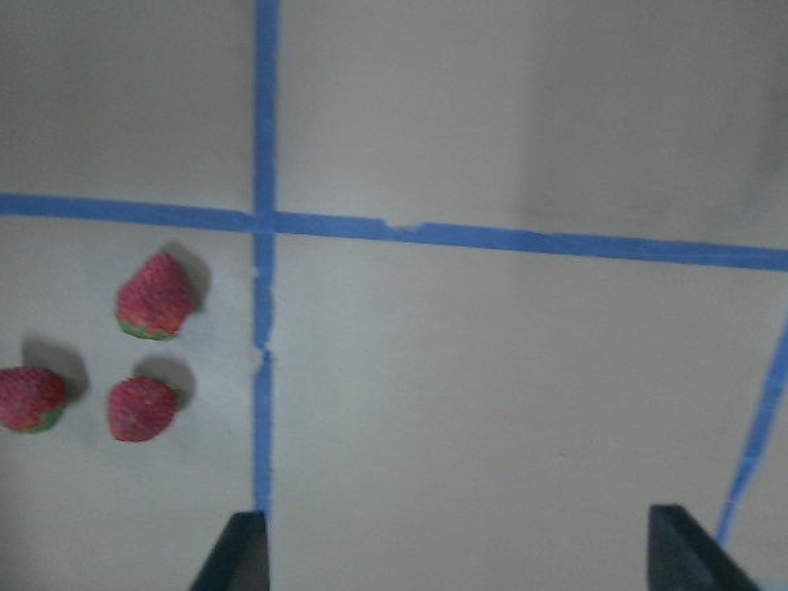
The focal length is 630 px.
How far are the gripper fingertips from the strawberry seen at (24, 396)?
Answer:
The fingertips are 249 mm from the strawberry seen at (24, 396).
